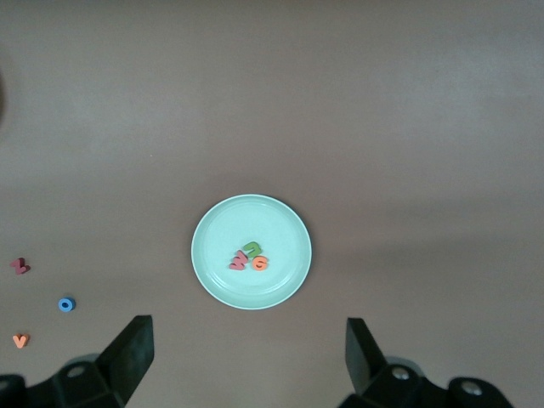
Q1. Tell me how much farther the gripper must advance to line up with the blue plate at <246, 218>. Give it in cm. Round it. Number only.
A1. 39

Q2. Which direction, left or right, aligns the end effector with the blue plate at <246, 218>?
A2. left

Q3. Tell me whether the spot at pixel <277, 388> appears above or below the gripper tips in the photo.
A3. below

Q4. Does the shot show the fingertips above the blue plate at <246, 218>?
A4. no

